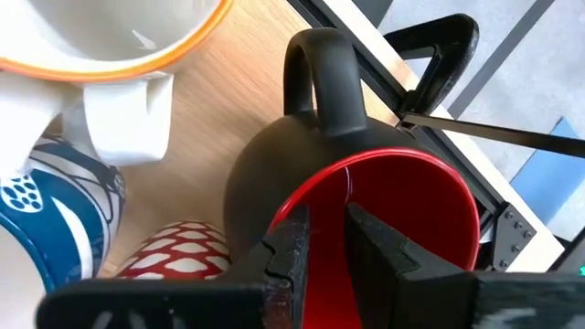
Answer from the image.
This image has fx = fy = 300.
**What's the camera's distance to the spot at <371, 49>, in inches?**
Approximately 9.0in

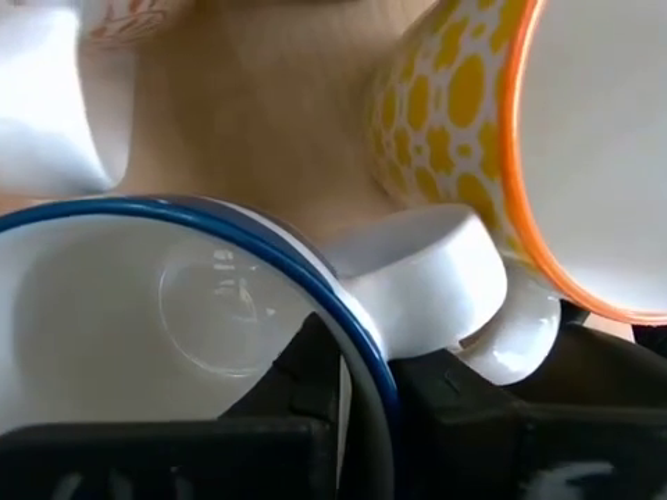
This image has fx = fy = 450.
**What's the camera's distance to the spot at <310, 370>, in inches?**
Approximately 2.8in

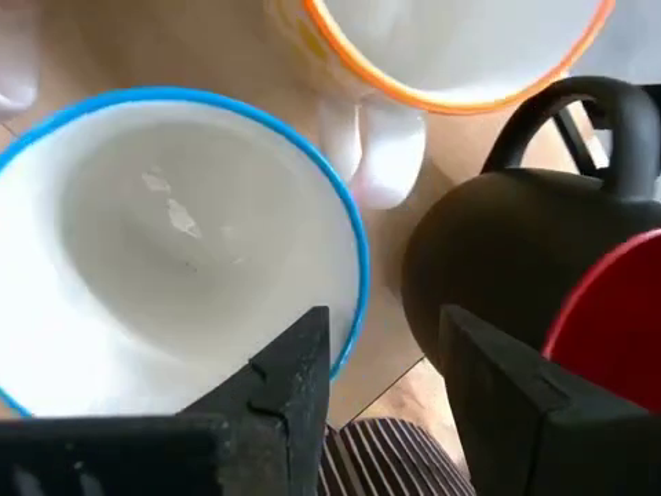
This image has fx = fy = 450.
**What's the camera's distance to the spot at <241, 83>, in inches?**
Approximately 7.4in

